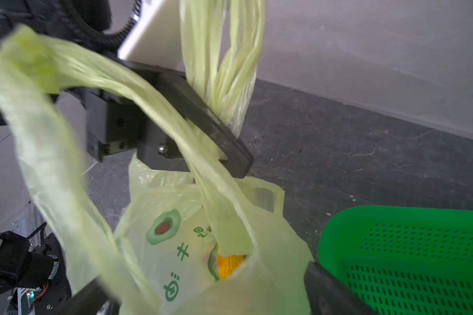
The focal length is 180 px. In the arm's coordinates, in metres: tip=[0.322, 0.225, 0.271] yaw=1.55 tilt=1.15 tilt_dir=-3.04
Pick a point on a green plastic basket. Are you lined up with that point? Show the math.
Green plastic basket: pixel (409, 257)
Going straight down, the gripper lands at: (260, 304)
Gap right in the picture: about 0.210 m
Gap up in the picture: about 0.046 m
Picture right, in the arm's axes = (cos(yaw), sin(yaw)) = (cos(1.55), sin(1.55)) = (0.021, 1.000)
Picture up, in the arm's axes = (-sin(yaw), cos(yaw)) = (-1.000, 0.021)
Move = gap right * picture right + gap up * picture up = 0.210 * (0.021, 1.000) + 0.046 * (-1.000, 0.021) = (-0.042, 0.211) m
New position = tip + move = (0.322, 0.225) + (-0.042, 0.211) = (0.280, 0.436) m
Distance to move = sqrt((-0.042)^2 + 0.211^2) = 0.215 m
Lined up (within 0.02 m)? 0.215 >= 0.02, so no
